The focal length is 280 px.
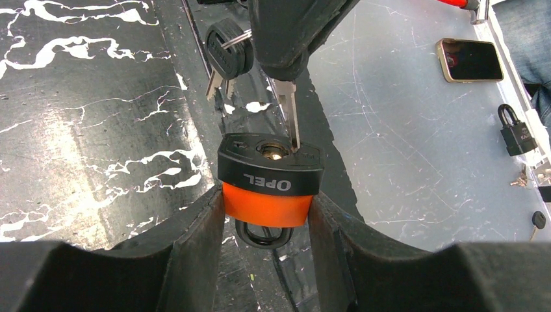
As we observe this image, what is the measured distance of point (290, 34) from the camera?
8.4cm

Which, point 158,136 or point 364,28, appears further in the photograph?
point 364,28

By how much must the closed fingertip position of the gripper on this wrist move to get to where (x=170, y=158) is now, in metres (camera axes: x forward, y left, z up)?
(0.122, 0.094, 0.018)

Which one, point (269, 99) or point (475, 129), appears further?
point (475, 129)

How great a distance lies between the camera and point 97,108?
0.255m

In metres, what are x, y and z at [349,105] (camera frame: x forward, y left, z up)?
(0.366, -0.104, 0.069)

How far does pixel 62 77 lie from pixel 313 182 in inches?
10.09

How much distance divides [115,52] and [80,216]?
15.6 cm

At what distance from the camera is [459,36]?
48.9cm

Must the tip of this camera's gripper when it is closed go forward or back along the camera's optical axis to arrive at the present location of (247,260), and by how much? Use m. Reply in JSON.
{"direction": "forward", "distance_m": 0.134}

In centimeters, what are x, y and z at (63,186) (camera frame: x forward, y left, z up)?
(23.4, 17.5, -2.4)

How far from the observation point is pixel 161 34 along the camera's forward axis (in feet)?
0.951

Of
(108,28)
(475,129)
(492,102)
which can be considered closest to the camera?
(108,28)

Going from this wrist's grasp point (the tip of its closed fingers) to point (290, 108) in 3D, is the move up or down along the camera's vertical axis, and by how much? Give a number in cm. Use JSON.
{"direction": "up", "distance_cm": 3.7}

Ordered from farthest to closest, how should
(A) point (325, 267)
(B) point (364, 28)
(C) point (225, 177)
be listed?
(B) point (364, 28)
(C) point (225, 177)
(A) point (325, 267)

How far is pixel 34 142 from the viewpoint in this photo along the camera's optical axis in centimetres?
23.2

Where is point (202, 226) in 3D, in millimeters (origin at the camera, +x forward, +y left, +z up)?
(95, 23, -23)

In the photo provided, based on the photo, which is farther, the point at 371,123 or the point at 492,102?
the point at 492,102

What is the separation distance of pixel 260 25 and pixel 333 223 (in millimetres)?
68

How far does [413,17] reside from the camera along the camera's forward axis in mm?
450

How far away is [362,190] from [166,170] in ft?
0.755

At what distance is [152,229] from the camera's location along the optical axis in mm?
89

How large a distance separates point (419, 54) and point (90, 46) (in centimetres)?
44.5

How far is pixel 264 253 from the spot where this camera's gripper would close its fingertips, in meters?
0.164

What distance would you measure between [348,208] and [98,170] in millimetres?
265

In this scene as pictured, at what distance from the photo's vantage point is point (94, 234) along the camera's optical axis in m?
0.237

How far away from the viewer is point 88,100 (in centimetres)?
25.3
